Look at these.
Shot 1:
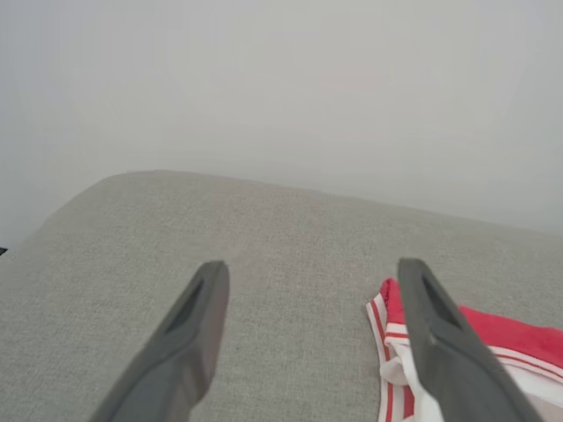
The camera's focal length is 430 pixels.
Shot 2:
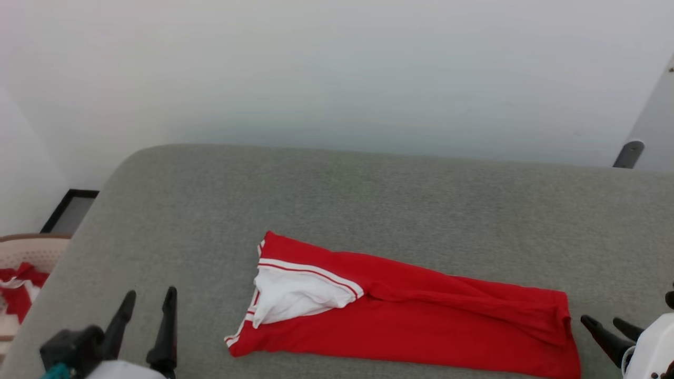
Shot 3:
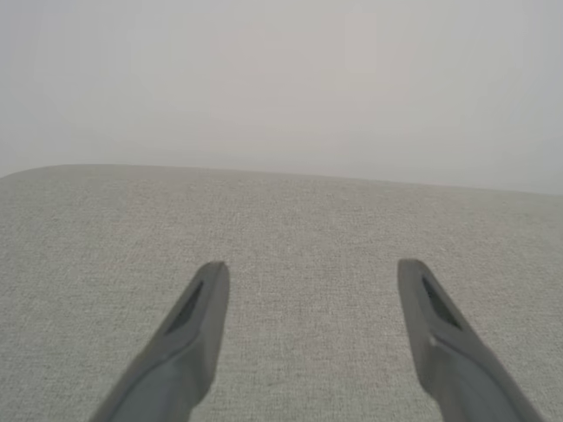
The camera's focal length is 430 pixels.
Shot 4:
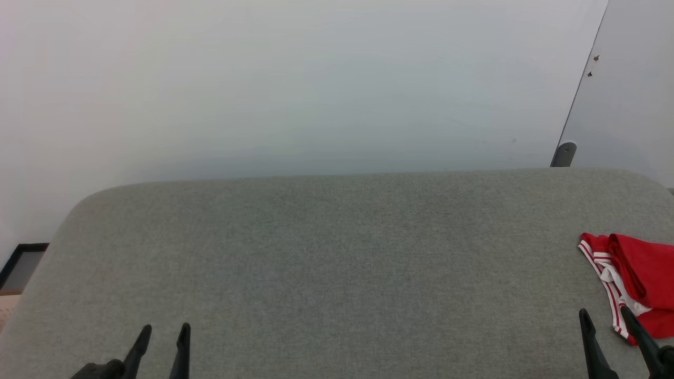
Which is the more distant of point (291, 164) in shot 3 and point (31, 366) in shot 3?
point (291, 164) in shot 3
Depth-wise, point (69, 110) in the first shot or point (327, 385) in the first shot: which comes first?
point (327, 385) in the first shot
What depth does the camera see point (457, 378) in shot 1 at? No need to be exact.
7 centimetres
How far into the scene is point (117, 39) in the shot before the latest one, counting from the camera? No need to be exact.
59 centimetres
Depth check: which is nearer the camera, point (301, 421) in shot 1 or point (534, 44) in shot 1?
point (301, 421) in shot 1
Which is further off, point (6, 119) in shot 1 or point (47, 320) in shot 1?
point (6, 119) in shot 1
